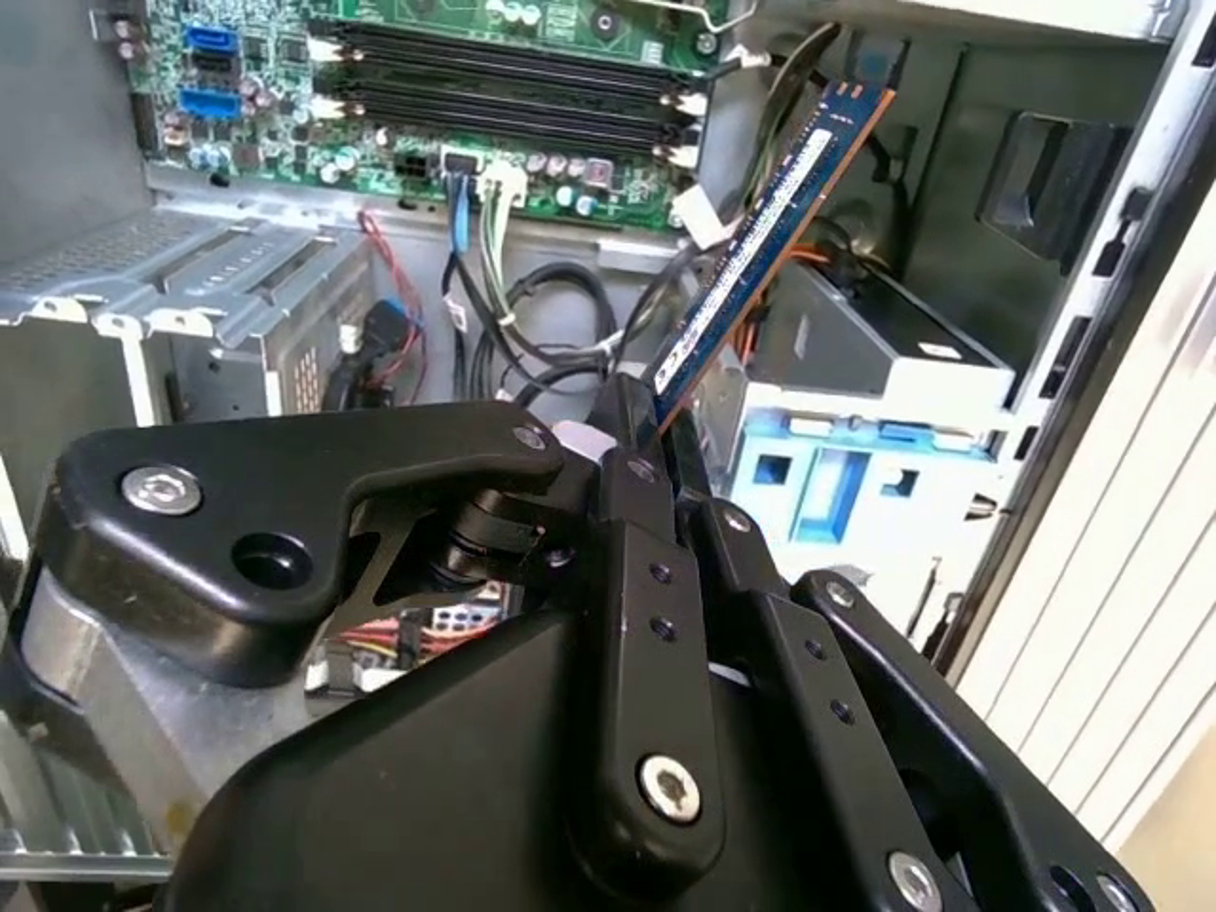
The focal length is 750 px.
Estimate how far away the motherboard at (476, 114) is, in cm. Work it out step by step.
Actual span ≈ 23.9 cm
Opposite edges: (135, 114), (703, 114)
Span in the image = 703 - 135 = 568 px
Depth = focal length × actual span / span in the image = 750 × 23.9 / 568 = 31.6 cm
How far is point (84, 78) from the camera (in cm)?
28.4
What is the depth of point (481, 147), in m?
0.33
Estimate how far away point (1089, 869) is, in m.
0.08
